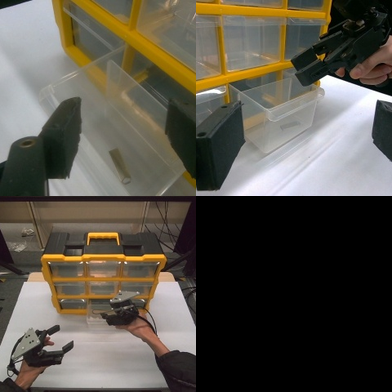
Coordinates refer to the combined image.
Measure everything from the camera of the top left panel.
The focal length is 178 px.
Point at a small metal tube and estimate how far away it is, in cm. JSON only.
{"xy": [119, 166], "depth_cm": 21.6}
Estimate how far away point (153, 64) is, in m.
0.19
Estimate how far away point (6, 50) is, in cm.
31.3
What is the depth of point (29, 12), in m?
0.38
